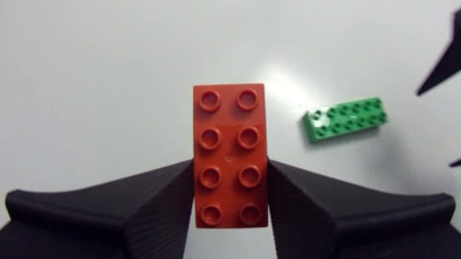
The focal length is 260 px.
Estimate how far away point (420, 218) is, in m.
0.035
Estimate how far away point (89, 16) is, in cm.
29.6
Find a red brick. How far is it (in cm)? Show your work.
Position in the image: (231, 153)
Edge pixels: (230, 84), (230, 227)
Size in the image = 227 - 84 = 143 px
Real size ≈ 6.4 cm
Distance from the camera = focal length * real size / size in the image = 260 * 6.4 / 143 = 11.6 cm
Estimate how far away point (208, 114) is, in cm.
11.4
